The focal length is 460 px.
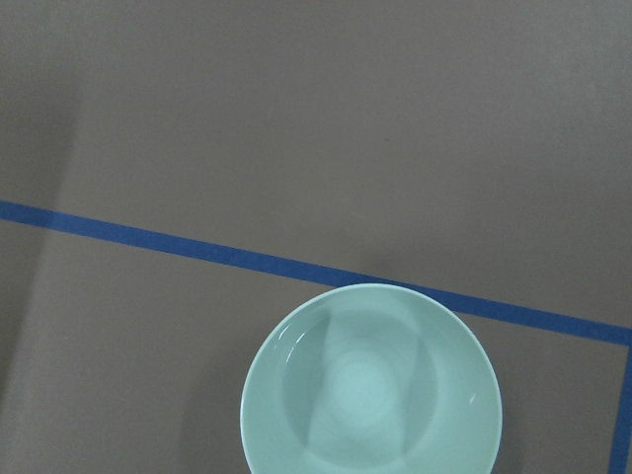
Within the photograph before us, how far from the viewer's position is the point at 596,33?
26.1 centimetres

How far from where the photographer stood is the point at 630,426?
25.3 cm

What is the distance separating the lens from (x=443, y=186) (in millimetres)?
255

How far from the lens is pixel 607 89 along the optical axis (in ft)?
0.852

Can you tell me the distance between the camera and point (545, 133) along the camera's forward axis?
0.845 ft

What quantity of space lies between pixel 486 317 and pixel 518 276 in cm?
2.9

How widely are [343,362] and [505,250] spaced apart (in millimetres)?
109

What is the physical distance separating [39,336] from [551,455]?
286 mm

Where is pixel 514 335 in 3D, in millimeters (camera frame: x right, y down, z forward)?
(109, 53, 253)

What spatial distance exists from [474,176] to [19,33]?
263 millimetres

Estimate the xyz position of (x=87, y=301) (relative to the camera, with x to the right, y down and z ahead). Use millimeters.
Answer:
(-123, 33, 247)

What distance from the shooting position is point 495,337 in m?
0.253

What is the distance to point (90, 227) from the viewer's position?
0.813 ft

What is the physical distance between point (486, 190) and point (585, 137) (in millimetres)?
64

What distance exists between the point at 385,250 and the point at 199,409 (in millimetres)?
132

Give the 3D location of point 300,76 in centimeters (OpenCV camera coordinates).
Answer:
(-0.9, -9.0, 25.4)

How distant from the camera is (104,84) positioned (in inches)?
9.88

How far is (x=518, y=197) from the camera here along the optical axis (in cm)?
25.6
